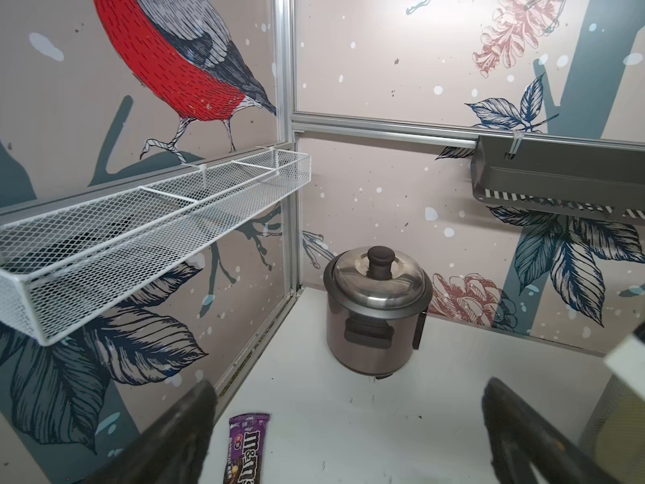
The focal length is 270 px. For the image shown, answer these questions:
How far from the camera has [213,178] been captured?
41.2cm

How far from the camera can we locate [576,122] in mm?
469

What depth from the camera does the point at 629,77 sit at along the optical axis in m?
0.420

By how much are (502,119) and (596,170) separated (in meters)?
0.183

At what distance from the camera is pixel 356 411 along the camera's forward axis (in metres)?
0.478

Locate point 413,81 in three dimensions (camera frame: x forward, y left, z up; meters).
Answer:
(0.534, -0.188, 0.307)

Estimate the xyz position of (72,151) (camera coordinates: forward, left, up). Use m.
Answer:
(0.292, 0.246, 0.084)

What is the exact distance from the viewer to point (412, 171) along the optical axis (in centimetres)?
60.5

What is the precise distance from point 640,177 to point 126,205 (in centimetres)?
77.4

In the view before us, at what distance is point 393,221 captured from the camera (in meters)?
0.666

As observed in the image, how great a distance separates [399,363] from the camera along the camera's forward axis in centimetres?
50.3

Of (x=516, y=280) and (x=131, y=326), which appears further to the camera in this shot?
(x=516, y=280)

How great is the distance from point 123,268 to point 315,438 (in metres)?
0.366

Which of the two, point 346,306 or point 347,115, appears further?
point 347,115

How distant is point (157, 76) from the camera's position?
0.356 m

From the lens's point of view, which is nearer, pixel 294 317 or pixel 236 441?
pixel 236 441

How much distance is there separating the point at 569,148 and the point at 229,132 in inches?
23.69
